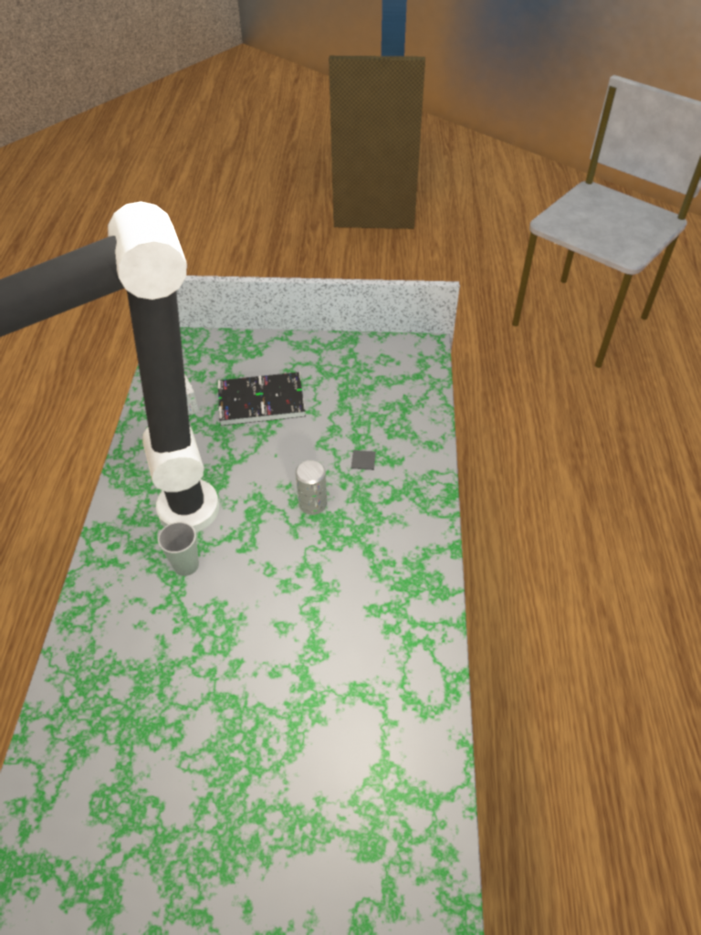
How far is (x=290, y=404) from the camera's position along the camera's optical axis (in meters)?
1.89

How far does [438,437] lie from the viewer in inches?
72.34

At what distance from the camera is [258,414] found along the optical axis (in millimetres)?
1866

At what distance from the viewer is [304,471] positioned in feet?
5.30

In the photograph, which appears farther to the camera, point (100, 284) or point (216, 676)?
point (216, 676)

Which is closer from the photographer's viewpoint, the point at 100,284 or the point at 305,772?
the point at 100,284

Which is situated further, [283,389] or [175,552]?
[283,389]

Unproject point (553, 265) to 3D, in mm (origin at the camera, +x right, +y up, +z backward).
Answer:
(904, 900, -3304)

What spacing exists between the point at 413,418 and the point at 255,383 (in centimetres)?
42.3

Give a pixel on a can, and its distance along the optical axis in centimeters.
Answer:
[311,487], 160.7 centimeters

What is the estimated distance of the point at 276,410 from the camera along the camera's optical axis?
187.6 cm

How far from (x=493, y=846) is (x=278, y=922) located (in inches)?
31.49

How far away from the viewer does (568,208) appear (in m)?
2.76

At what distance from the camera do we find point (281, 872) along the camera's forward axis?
122.7 centimetres

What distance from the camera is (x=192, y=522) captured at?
163.7 cm

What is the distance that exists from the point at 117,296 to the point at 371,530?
2047 mm

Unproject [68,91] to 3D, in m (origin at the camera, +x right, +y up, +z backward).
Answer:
(-1.576, 2.102, -4.155)

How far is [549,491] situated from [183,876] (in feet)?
5.55

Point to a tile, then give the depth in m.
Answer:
[363, 459], 1.789 m
